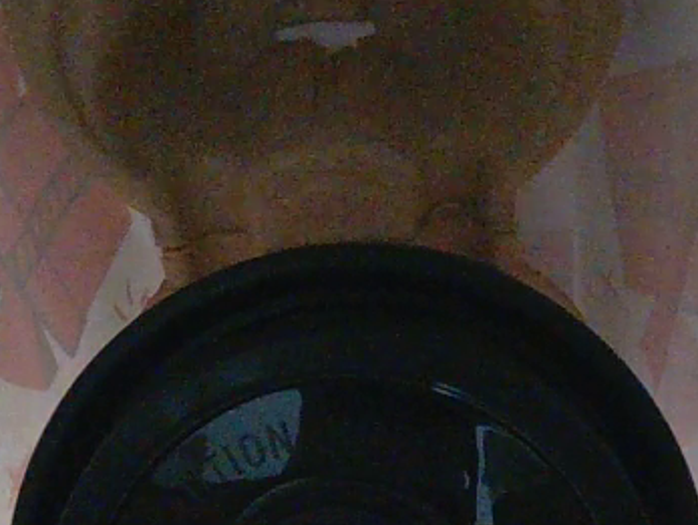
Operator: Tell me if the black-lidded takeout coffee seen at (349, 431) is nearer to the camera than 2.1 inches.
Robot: No.
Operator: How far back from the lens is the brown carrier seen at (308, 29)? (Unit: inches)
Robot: 4.6 inches.
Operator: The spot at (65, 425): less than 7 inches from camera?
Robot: Yes.
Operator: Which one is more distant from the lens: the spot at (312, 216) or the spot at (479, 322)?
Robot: The spot at (312, 216).
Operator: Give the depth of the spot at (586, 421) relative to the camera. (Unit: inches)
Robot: 3.0 inches.
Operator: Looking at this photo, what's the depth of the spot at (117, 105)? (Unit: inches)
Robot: 4.4 inches.
